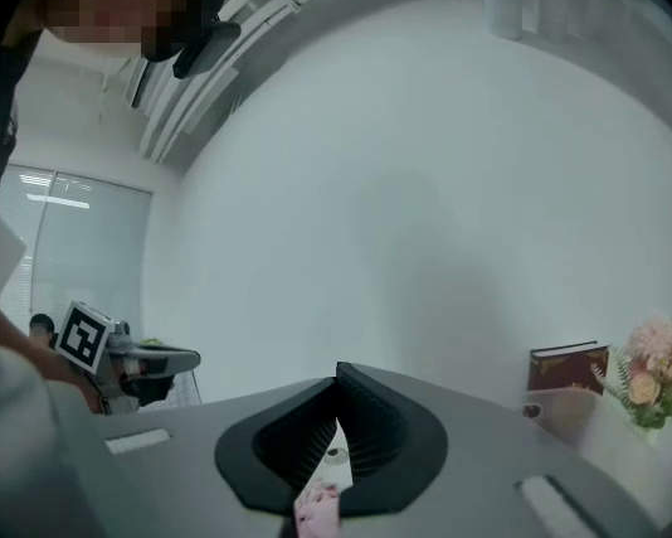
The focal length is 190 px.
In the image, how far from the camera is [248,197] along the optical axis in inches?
32.55

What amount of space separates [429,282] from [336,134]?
576mm

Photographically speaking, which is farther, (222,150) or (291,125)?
(222,150)

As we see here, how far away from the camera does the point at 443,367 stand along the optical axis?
0.357 m

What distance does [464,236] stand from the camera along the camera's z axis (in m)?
0.371

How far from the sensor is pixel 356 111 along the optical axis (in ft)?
1.845

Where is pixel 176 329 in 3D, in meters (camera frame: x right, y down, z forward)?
(-1.320, 0.478, 1.263)

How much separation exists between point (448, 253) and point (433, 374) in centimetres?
27.6

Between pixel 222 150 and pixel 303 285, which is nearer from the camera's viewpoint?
pixel 303 285

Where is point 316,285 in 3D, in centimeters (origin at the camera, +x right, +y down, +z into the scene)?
(-5.8, 4.8, 56.3)

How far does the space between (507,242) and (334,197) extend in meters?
0.469

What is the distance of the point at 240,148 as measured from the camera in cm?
96.8

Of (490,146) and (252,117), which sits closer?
(490,146)

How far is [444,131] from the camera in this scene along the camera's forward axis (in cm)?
40.8

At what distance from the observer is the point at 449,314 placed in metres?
0.368

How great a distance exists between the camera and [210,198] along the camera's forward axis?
1.094 m

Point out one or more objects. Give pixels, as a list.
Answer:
- dark red book (568, 367)
- pale tub (563, 411)

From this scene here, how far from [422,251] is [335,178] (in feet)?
1.152
